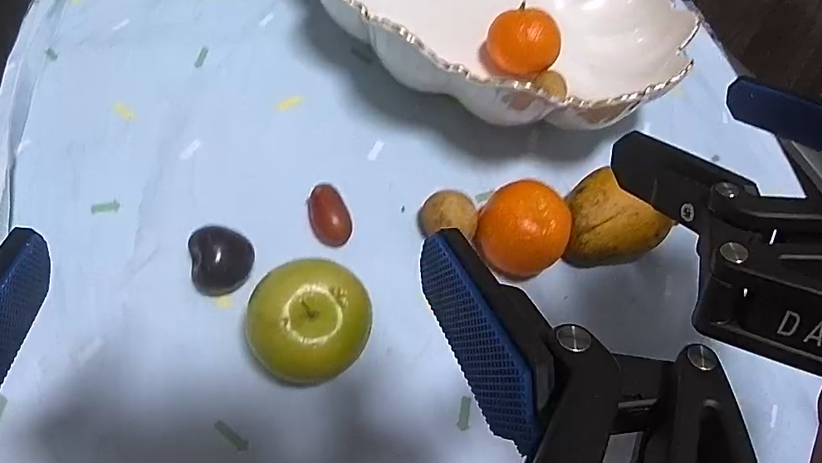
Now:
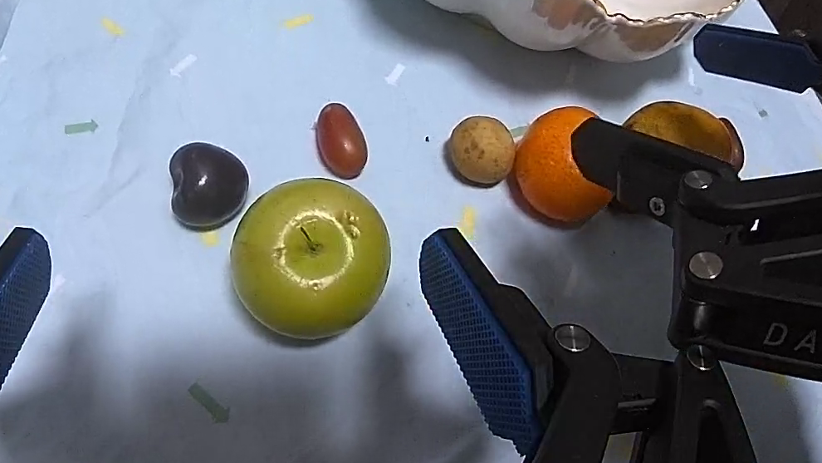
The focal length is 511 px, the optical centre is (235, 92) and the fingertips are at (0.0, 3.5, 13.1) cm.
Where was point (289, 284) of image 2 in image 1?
[294, 343]
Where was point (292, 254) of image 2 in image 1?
[296, 321]
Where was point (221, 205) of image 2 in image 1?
[233, 276]
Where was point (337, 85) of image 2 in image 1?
[325, 164]
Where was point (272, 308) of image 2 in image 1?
[280, 361]
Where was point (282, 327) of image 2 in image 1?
[288, 374]
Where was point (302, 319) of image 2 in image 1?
[304, 368]
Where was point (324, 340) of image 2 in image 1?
[321, 383]
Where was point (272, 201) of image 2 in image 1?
[277, 279]
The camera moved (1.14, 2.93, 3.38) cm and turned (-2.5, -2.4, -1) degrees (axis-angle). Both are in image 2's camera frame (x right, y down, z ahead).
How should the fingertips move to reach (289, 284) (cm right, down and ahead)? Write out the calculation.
Same point in image 1: (294, 343)
Lens distortion: too large to triangulate
Depth ≈ 13.0 cm
Right of the camera ≈ 1.5 cm
Down from the camera ≈ 5.2 cm
From the fingertips = (right, down, depth) − fingertips = (1.5, 5.2, 13.0) − (0.0, 3.5, 13.1) = (1.5, 1.7, -0.1) cm
Would closing now pinch that exact spot? maybe
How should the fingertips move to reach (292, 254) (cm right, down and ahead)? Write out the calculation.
Same point in image 1: (296, 321)
Lens distortion: too large to triangulate
Depth ≈ 13.3 cm
Right of the camera ≈ 1.6 cm
Down from the camera ≈ 4.4 cm
From the fingertips = (right, down, depth) − fingertips = (1.6, 4.4, 13.3) − (0.0, 3.5, 13.1) = (1.6, 0.9, 0.2) cm
Would closing now pinch that exact spot? yes
